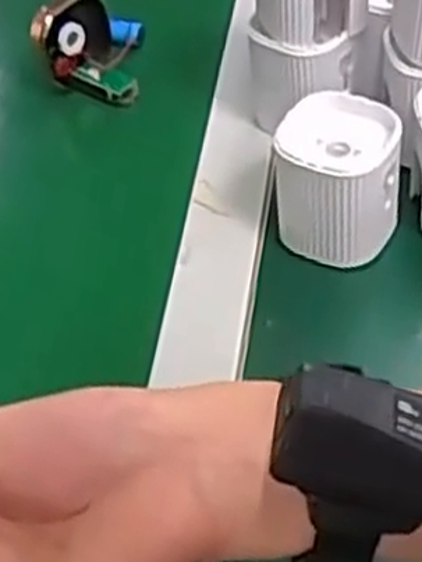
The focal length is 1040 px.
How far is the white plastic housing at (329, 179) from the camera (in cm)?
50.3
